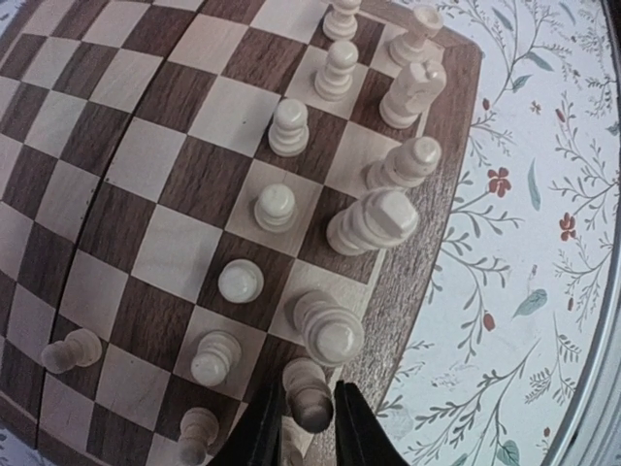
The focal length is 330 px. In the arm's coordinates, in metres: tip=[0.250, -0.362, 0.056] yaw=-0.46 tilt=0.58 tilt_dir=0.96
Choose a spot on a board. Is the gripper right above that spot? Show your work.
Board: pixel (139, 104)
Where the gripper would land: (309, 396)
Gap right in the image ≈ -0.072 m
Gap up in the image ≈ 0.110 m
Image right, in the arm's axes = (cos(yaw), sin(yaw)) = (cos(-0.46), sin(-0.46)) = (0.896, -0.444)
Image up, in the arm's axes = (-sin(yaw), cos(yaw)) = (0.444, 0.896)
Move = gap right × image right + gap up × image up = -0.072 × (0.896, -0.444) + 0.110 × (0.444, 0.896) = (-0.016, 0.131) m
Target = tip + move = (0.250, -0.362) + (-0.016, 0.131) = (0.234, -0.231) m
Distance to move = √((-0.016)² + 0.131²) = 0.132 m
Lined up (within 0.02 m)? 0.132 ≥ 0.02, so no
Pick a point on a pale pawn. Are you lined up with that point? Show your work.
Pale pawn: pixel (410, 162)
Where the gripper would land: (309, 396)
Gap right in the image ≈ 0.029 m
Gap up in the image ≈ 0.071 m
Image right, in the arm's axes = (cos(yaw), sin(yaw)) = (cos(-0.46), sin(-0.46)) = (0.896, -0.444)
Image up, in the arm's axes = (-sin(yaw), cos(yaw)) = (0.444, 0.896)
Move = gap right × image right + gap up × image up = 0.029 × (0.896, -0.444) + 0.071 × (0.444, 0.896) = (0.058, 0.051) m
Target = tip + move = (0.250, -0.362) + (0.058, 0.051) = (0.308, -0.311) m
Distance to move = √(0.058² + 0.051²) = 0.077 m
Lined up (within 0.02 m)? 0.077 ≥ 0.02, so no
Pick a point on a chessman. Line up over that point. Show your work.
Chessman: pixel (382, 218)
Where the gripper would land: (309, 396)
Gap right in the image ≈ 0.015 m
Gap up in the image ≈ 0.052 m
Image right, in the arm's axes = (cos(yaw), sin(yaw)) = (cos(-0.46), sin(-0.46)) = (0.896, -0.444)
Image up, in the arm's axes = (-sin(yaw), cos(yaw)) = (0.444, 0.896)
Move = gap right × image right + gap up × image up = 0.015 × (0.896, -0.444) + 0.052 × (0.444, 0.896) = (0.037, 0.040) m
Target = tip + move = (0.250, -0.362) + (0.037, 0.040) = (0.287, -0.322) m
Distance to move = √(0.037² + 0.040²) = 0.054 m
Lined up to begin with (within 0.02 m)? 0.054 ≥ 0.02, so no
